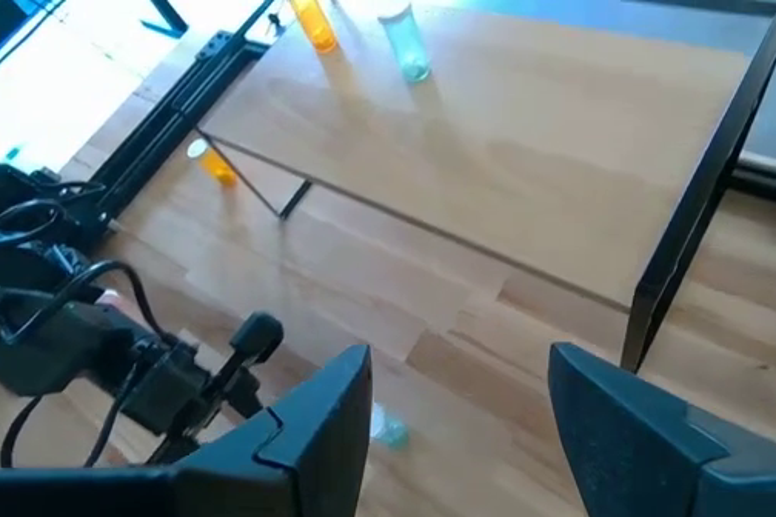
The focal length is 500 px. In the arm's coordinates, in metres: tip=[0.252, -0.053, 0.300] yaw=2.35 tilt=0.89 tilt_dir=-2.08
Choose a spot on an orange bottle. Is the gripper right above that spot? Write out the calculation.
Orange bottle: at (316, 30)
Spot straight below the gripper: (572, 490)
Offset right in the image ≈ -0.157 m
Offset up in the image ≈ 0.359 m
Image right, in the arm's axes = (cos(yaw), sin(yaw)) = (cos(2.35), sin(2.35)) = (-0.703, 0.711)
Image up, in the arm's axes = (-sin(yaw), cos(yaw)) = (-0.711, -0.703)
Move = offset right × image right + offset up × image up = -0.157 × (-0.703, 0.711) + 0.359 × (-0.711, -0.703) = (-0.145, -0.364) m
Goal = tip + move = (0.252, -0.053) + (-0.145, -0.364) = (0.107, -0.417) m
Distance to move = √((-0.145)² + (-0.364)²) = 0.392 m
Lined up (within 0.02 m)? 0.392 ≥ 0.02, so no
